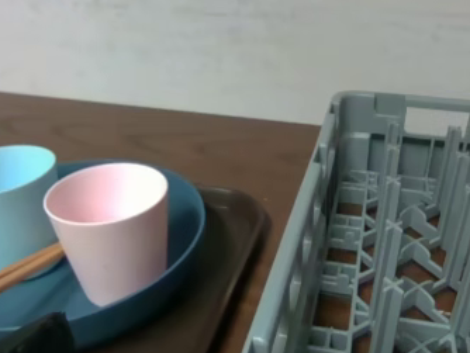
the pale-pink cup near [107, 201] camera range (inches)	12.8
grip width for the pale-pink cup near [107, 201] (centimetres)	6.9
